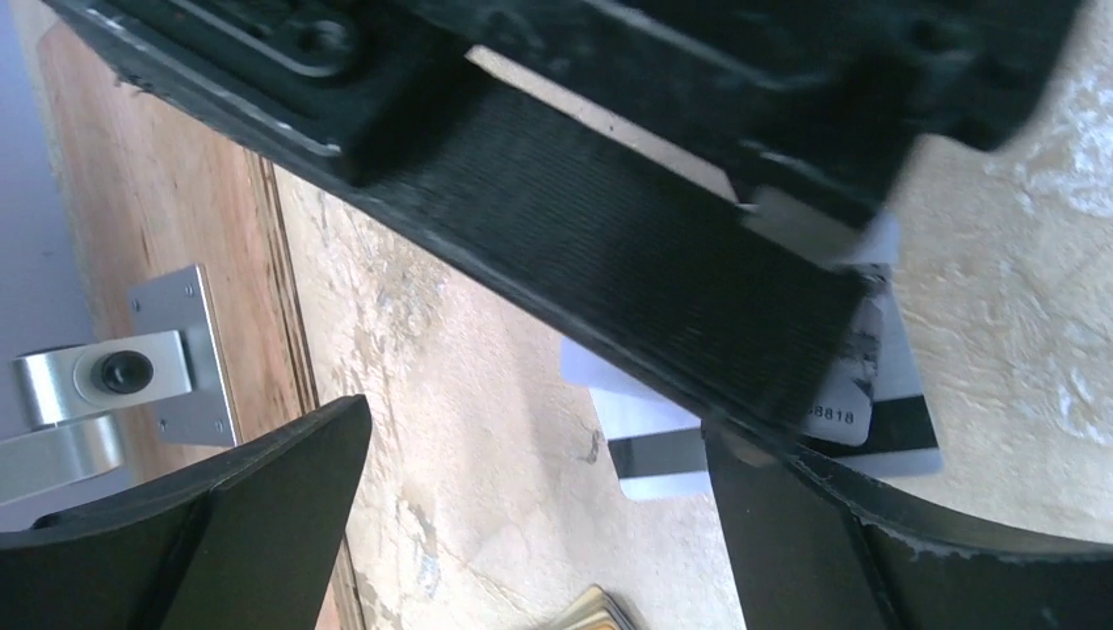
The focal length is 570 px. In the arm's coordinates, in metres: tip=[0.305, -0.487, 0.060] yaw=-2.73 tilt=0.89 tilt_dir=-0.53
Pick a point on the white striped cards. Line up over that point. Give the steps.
White striped cards: at (887, 431)
Where the gripper would land: (595, 387)
Error right in the image ≈ 0.078 m
Error up in the image ≈ 0.003 m
Image right, in the arm's axes = (cos(yaw), sin(yaw)) = (cos(-2.73), sin(-2.73)) = (-0.916, -0.400)
Image up, in the arm's axes = (-sin(yaw), cos(yaw)) = (0.400, -0.916)
Move = error right × image right + error up × image up = 0.078 × (-0.916, -0.400) + 0.003 × (0.400, -0.916) = (-0.070, -0.034) m
New position = tip + move = (0.305, -0.487) + (-0.070, -0.034) = (0.235, -0.521) m
Distance to move = √((-0.070)² + (-0.034)²) = 0.078 m
Lined up before the move (within 0.02 m)? 0.078 ≥ 0.02, so no
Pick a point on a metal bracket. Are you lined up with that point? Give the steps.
Metal bracket: at (118, 381)
Where the gripper would land: (595, 387)
Error right in the image ≈ -0.244 m
Error up in the image ≈ -0.028 m
Image right, in the arm's axes = (cos(yaw), sin(yaw)) = (cos(-2.73), sin(-2.73)) = (-0.916, -0.400)
Image up, in the arm's axes = (-sin(yaw), cos(yaw)) = (0.400, -0.916)
Move = error right × image right + error up × image up = -0.244 × (-0.916, -0.400) + (-0.028) × (0.400, -0.916) = (0.212, 0.123) m
New position = tip + move = (0.305, -0.487) + (0.212, 0.123) = (0.517, -0.364) m
Distance to move = √(0.212² + 0.123²) = 0.245 m
Lined up (within 0.02 m)? 0.245 ≥ 0.02, so no
